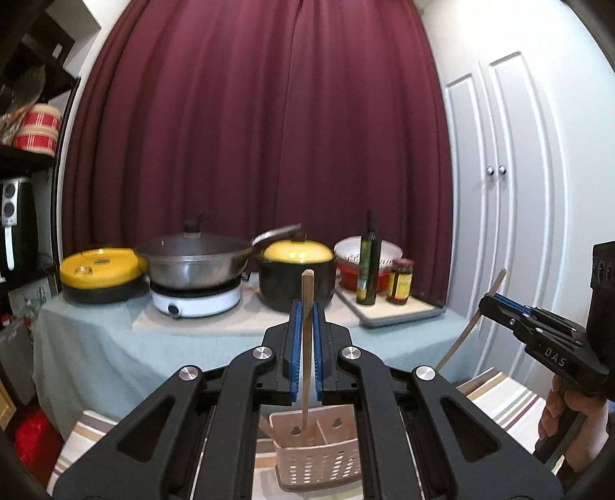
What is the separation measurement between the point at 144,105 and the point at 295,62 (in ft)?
2.209

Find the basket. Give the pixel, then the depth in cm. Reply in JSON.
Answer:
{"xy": [318, 449], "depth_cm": 19.1}

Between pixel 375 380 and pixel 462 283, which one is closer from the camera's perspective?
pixel 375 380

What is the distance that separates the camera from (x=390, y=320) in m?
0.567

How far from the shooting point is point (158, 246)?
1.555 feet

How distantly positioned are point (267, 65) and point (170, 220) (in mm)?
786

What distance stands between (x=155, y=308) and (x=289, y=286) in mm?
369

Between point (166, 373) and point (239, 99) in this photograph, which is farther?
point (239, 99)

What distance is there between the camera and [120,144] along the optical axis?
27.03 inches

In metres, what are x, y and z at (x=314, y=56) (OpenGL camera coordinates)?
(0.029, 0.850, -0.795)

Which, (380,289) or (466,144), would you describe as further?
(466,144)

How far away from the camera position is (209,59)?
0.733 metres

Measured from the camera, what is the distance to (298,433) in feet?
0.833

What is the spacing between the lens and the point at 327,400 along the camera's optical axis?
0.208ft

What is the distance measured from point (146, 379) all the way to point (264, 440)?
0.278 metres

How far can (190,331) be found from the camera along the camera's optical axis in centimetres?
46.6

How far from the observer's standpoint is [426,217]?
90.6 centimetres

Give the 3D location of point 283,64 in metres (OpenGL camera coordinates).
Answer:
(-0.100, 0.772, -0.772)
